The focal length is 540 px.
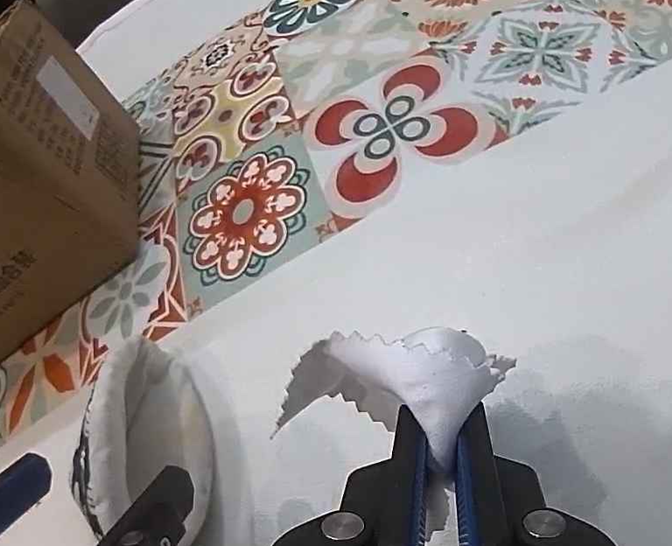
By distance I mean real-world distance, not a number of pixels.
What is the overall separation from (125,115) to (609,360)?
37.5 cm

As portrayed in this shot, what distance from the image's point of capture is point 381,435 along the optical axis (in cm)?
19.8

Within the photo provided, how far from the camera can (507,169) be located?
23.2 centimetres

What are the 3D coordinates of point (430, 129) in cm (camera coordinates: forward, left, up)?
(26.7, -4.7, 7.4)

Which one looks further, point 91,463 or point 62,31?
point 62,31

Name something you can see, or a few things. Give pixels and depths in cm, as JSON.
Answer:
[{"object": "pouch", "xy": [159, 429], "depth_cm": 22.3}, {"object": "white cloth", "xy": [413, 376], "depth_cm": 10.5}]

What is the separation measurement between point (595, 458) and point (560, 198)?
4.33 inches

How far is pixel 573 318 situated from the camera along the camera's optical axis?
0.186 meters

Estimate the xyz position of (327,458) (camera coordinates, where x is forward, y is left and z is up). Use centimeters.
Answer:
(20.4, 0.5, -7.3)

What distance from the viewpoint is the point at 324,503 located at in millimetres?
195

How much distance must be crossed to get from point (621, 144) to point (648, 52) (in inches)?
2.79

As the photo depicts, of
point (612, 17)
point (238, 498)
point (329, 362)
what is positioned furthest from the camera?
point (612, 17)

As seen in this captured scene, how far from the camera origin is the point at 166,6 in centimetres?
57.6

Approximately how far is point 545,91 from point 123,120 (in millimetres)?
301

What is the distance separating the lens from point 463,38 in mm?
295

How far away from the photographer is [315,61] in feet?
1.140

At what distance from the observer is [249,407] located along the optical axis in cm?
23.3

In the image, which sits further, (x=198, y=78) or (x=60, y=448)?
(x=198, y=78)
